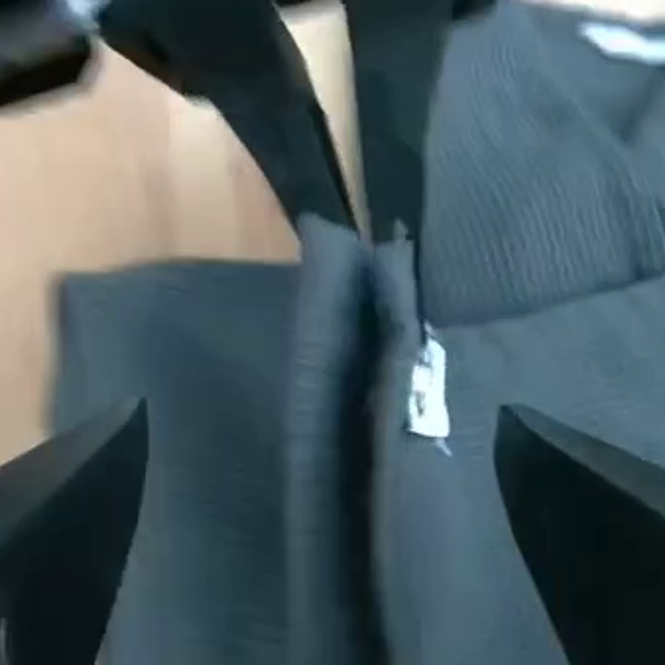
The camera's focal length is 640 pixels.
As seen in the photo, from the gripper the small white tag at (624, 44) is off to the right.
To line up with the gripper, the cloth at (650, 272) must be moved to the left in this image.
In this shot, the vertical image direction of the small white tag at (624, 44) with respect to the cloth at (650, 272) is up.
